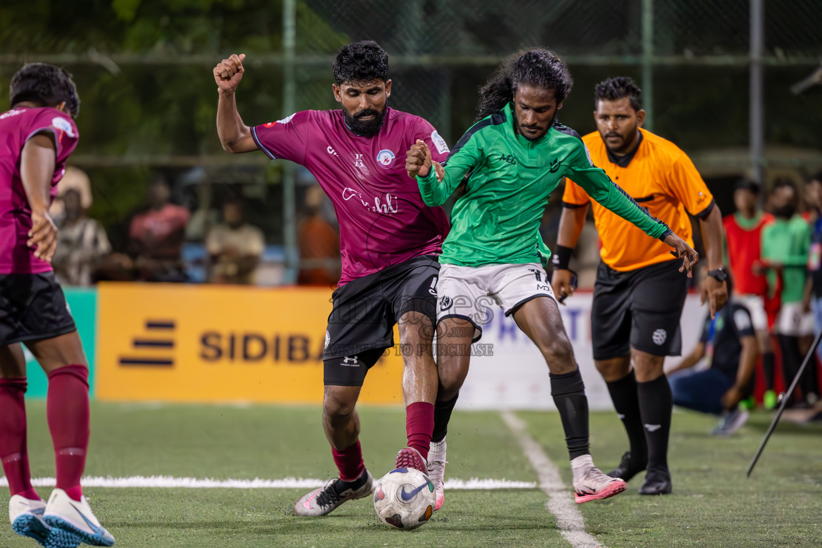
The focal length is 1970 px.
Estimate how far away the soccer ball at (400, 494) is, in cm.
819.5
